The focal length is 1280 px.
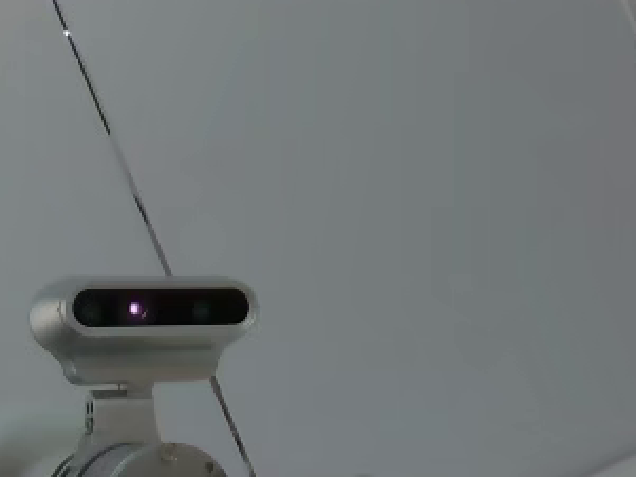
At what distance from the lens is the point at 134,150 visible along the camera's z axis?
92.4 centimetres

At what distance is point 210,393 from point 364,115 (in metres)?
0.236

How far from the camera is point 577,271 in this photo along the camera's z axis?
3.230ft

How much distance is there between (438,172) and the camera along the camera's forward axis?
965 mm

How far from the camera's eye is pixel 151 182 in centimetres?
92.6

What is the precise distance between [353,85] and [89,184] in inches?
8.22

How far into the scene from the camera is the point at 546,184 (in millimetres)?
980

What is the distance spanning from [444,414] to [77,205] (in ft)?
1.032

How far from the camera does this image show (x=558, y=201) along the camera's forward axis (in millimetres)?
982

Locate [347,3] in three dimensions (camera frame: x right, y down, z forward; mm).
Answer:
(22, -175, 952)

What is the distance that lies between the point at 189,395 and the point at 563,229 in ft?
1.017

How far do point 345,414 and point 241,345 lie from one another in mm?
94

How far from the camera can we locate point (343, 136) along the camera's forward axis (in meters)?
0.952

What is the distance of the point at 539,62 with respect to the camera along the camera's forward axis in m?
0.979

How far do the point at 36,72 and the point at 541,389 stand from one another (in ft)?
1.454

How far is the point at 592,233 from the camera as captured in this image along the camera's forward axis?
38.83 inches

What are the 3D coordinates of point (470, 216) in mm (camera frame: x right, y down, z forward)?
(114, -17, 970)

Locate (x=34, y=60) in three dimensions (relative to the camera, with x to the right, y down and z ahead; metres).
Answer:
(-0.203, -0.128, 0.910)
